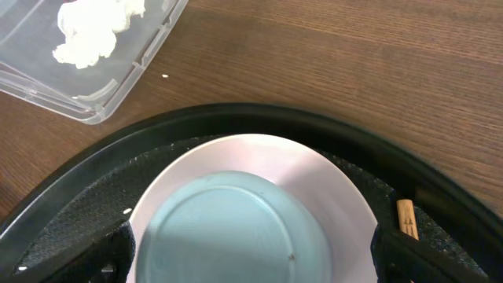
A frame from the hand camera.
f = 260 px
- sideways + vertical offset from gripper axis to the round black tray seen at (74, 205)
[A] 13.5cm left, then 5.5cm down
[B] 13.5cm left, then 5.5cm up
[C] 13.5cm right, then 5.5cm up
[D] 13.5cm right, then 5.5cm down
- [A]
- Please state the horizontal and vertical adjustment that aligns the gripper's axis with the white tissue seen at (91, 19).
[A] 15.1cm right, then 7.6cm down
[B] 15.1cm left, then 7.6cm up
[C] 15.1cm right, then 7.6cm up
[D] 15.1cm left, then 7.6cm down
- [B]
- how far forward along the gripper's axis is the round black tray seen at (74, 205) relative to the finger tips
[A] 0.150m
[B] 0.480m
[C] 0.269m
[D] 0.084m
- [D]
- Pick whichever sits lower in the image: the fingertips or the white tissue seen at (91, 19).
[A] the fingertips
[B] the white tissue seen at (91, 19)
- [A]
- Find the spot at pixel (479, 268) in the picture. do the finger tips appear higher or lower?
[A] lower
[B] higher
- [B]
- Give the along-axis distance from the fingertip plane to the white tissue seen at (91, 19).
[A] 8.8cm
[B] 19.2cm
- [B]
